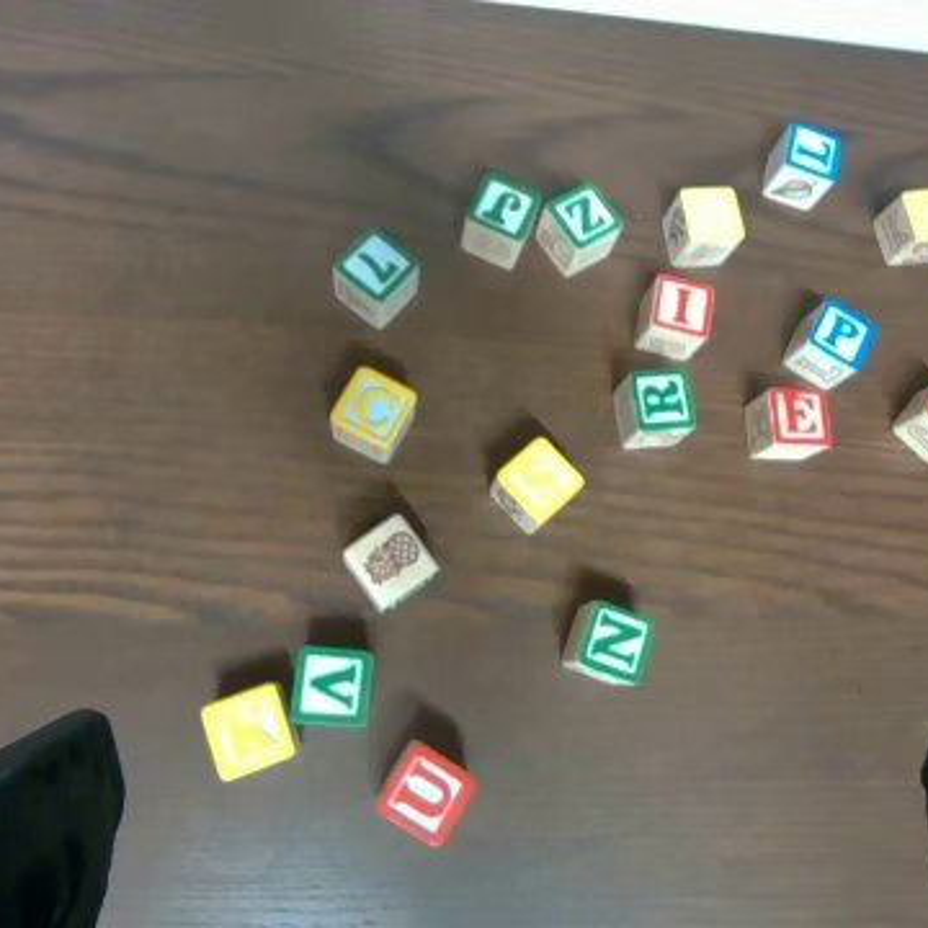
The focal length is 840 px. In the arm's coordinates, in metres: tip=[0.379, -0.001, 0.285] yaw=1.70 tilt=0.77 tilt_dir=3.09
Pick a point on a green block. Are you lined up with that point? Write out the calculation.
Green block: pixel (336, 668)
Going straight down, the gripper lands at: (397, 728)
Offset right in the picture ≈ -0.028 m
Offset up in the picture ≈ 0.024 m
Picture right, in the arm's axes = (cos(yaw), sin(yaw)) = (cos(1.70), sin(1.70)) = (-0.129, 0.992)
Picture up, in the arm's axes = (-sin(yaw), cos(yaw)) = (-0.992, -0.129)
Move = offset right × picture right + offset up × picture up = -0.028 × (-0.129, 0.992) + 0.024 × (-0.992, -0.129) = (-0.020, -0.031) m
New position = tip + move = (0.379, -0.001) + (-0.020, -0.031) = (0.359, -0.032) m
Distance to move = √((-0.020)² + (-0.031)²) = 0.037 m
Lined up (within 0.02 m)? 0.037 ≥ 0.02, so no
